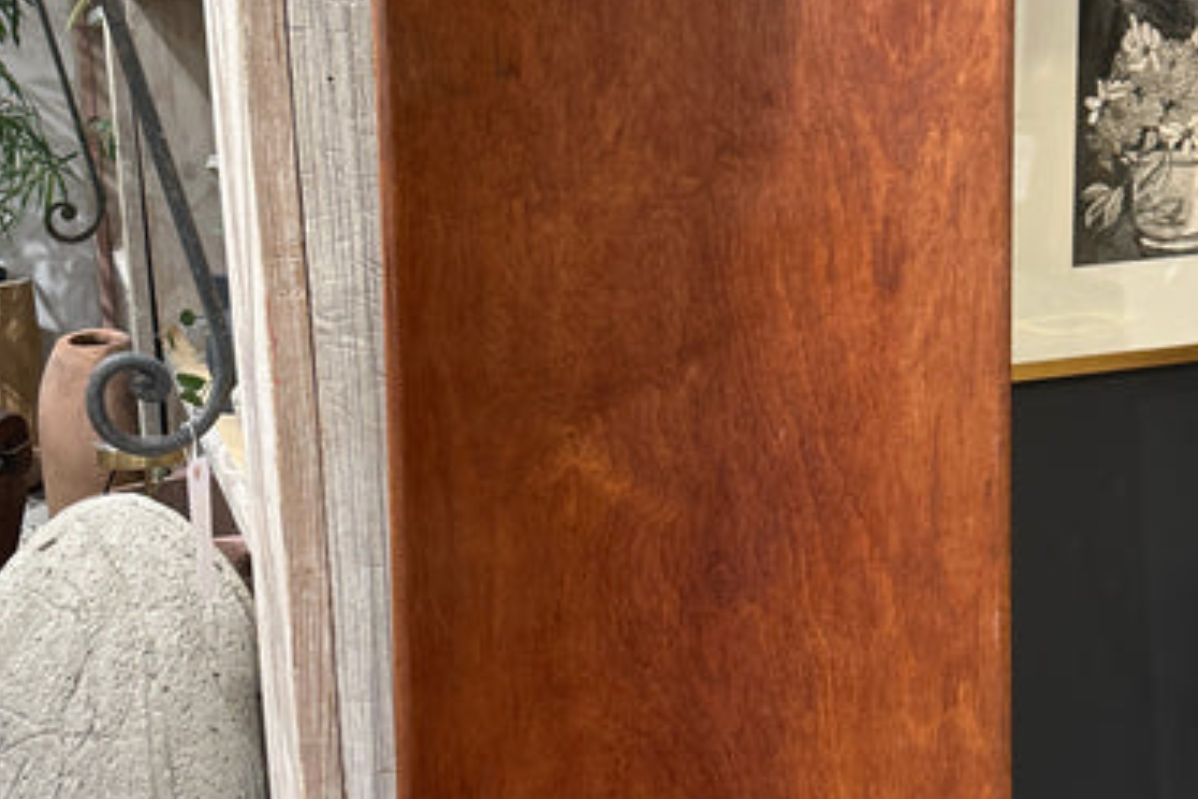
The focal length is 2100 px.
Let me know the depth of the clay pot. approximately 2.80 m
What is the depth value of point (916,146)? approximately 1.61 m
the depth at point (539,778)? approximately 1.60 m
distance camera point (1186,8) approximately 1.86 m
Need depth of point (700,794) from the camera. approximately 1.67 m
How long would a straight line from the clay pot at (72,417) to point (1186,8) be? approximately 1.60 m
Can you estimate how far point (700,794) is from point (916,146)? approximately 0.54 m
